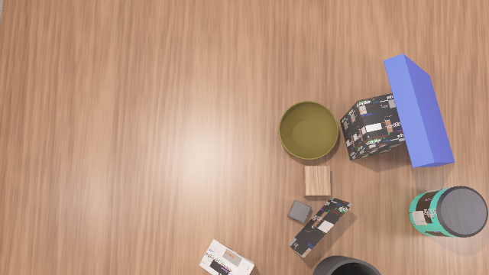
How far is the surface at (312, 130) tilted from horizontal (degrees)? 0 deg
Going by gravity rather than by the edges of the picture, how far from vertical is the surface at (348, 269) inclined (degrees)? 90 deg
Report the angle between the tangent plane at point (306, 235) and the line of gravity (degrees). 14 deg
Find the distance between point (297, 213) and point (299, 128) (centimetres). 13cm
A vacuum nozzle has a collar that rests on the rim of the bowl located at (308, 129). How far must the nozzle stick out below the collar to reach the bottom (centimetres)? 3cm
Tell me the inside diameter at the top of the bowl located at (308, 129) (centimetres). 9cm
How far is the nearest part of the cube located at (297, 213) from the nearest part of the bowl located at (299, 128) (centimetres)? 6cm
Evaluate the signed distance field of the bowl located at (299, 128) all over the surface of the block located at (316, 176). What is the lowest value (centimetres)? 1cm
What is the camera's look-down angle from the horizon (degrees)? 80 deg
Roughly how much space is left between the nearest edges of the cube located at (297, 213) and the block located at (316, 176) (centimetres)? 1cm
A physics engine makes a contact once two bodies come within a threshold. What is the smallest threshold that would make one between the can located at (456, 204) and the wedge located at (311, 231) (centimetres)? 10cm
